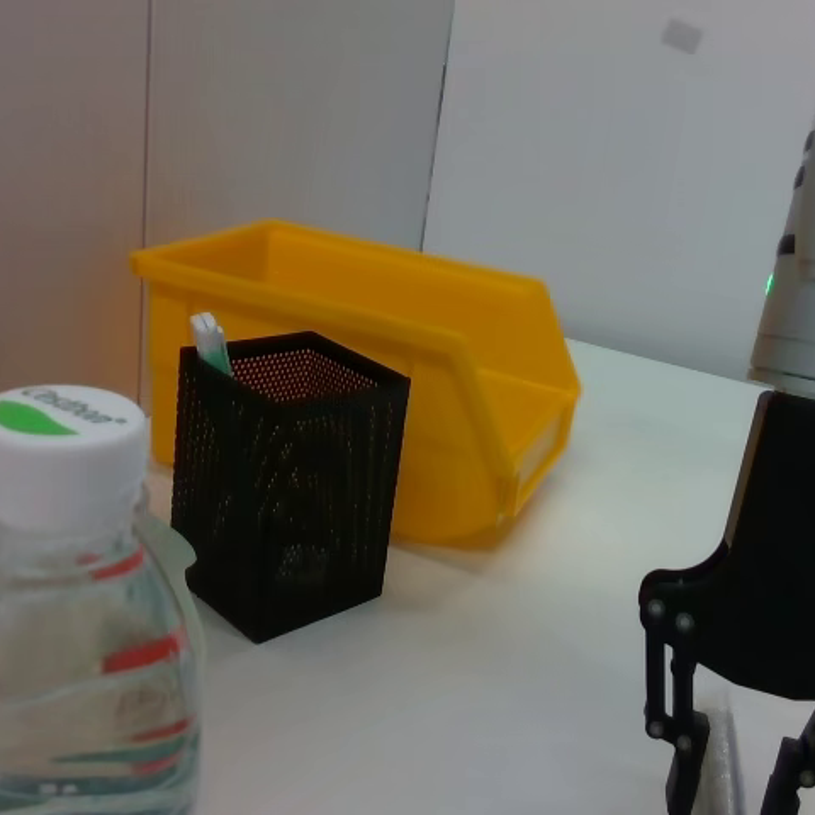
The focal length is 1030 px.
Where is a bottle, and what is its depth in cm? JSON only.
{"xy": [63, 666], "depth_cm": 21.0}
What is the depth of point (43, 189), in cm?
51.1
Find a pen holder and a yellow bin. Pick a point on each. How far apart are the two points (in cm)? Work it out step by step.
Pen holder: at (286, 442), depth ≈ 40.5 cm
Yellow bin: at (462, 445), depth ≈ 50.0 cm
Difference in the image plane ≈ 7.0 cm
Depth difference = 50.0 - 40.5 = 9.5 cm
Total distance = √(difference in the image plane² + depth difference²) = √(7.0² + 9.5²) = 11.8 cm
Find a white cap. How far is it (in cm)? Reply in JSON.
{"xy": [55, 450], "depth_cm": 18.9}
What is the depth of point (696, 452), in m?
0.712
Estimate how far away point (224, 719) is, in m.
0.390
